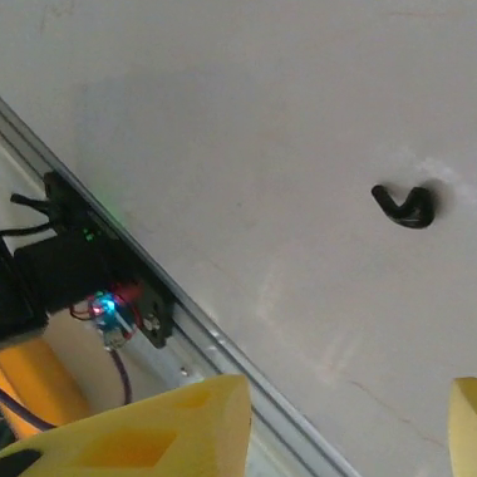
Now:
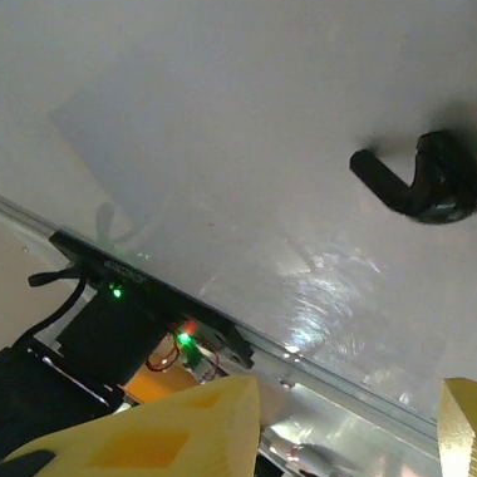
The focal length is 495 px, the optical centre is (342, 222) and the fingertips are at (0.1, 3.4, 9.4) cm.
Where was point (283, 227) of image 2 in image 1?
[295, 221]
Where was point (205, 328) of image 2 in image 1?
[150, 295]
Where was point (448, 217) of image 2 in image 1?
[412, 226]
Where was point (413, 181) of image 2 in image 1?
[402, 204]
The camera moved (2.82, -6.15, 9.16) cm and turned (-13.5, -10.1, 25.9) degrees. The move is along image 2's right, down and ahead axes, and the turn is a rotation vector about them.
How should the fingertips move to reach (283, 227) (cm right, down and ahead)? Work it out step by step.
In image 1: (295, 221)
Lens distortion: small
Without the rotation = (295, 221) rotated by (13.5, 10.1, -25.9) degrees = (358, 108)
Parallax in y = 108 - 227 = -119 px
Pixels from centre = 108 - 222 = -114 px
Depth = (focal length · move down - pixels from centre · move ahead) / parallax = (495 · (-6.15) - (-114) · 9.16) / (-119) = (-3044.25 - (-1044.24)) / (-119) = -2000.01 / (-119) = 16.8 cm
Right of the camera = (x - centre x) · depth / focal length = (283 - 342) · 16.8 / 495 = -2.0 cm
Down from the camera = (y - centre y) · depth / focal length = (227 - 222) · 16.8 / 495 = 0.2 cm
Offset = (right, down, depth) - fingertips = (-2.0, 0.2, 16.8) - (0.1, 3.4, 9.4) = (-2.1, -3.2, 7.4) cm
Between the fingers? no
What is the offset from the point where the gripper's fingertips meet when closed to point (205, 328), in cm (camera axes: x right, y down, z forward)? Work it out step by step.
In image 1: (150, 295)
Lens distortion: small
Without the rotation = (150, 295) rotated by (13.5, 10.1, -25.9) degrees = (268, 233)
Parallax in y = 233 - 328 = -95 px
Pixels from centre = 233 - 222 = 11 px
Depth = (focal length · move down - pixels from centre · move ahead) / parallax = (495 · (-6.15) - 11 · 9.16) / (-95) = (-3044.25 - 100.76) / (-95) = -3145.01 / (-95) = 33.1 cm
Right of the camera = (x - centre x) · depth / focal length = (205 - 342) · 33.1 / 495 = -9.2 cm
Down from the camera = (y - centre y) · depth / focal length = (328 - 222) · 33.1 / 495 = 7.1 cm
Offset = (right, down, depth) - fingertips = (-9.2, 7.1, 33.1) - (0.1, 3.4, 9.4) = (-9.3, 3.7, 23.7) cm
Between the fingers? no
